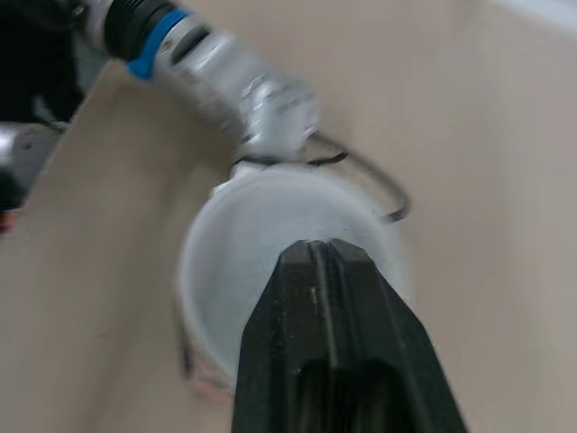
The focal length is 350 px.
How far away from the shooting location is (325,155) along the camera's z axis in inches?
12.05

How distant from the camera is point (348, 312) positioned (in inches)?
2.49

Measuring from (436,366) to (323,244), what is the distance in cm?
3.5

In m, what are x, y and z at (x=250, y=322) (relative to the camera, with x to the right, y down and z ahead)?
(-0.007, 0.019, 0.066)

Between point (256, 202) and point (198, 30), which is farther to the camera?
point (198, 30)

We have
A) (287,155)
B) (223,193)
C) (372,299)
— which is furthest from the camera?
(287,155)

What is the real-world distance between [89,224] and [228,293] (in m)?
0.183

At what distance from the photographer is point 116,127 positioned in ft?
0.903

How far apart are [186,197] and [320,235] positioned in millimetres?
183

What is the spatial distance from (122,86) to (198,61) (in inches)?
3.98

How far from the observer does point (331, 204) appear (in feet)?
0.357

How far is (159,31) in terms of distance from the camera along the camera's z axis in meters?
0.229

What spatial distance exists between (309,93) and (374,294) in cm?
19.8

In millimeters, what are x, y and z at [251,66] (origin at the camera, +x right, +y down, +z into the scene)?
(-26, -103, 238)

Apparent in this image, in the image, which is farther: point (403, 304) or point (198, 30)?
point (198, 30)

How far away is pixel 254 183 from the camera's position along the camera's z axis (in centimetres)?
10.6

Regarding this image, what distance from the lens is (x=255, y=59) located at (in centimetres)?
24.4

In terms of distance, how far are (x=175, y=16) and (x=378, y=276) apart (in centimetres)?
23.6

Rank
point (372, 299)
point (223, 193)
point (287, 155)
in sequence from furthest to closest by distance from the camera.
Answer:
point (287, 155) → point (223, 193) → point (372, 299)

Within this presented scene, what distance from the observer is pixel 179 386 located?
0.210 m

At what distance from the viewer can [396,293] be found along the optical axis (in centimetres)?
6.9

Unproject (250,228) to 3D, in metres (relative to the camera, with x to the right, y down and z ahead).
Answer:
(-0.012, 0.003, 0.108)
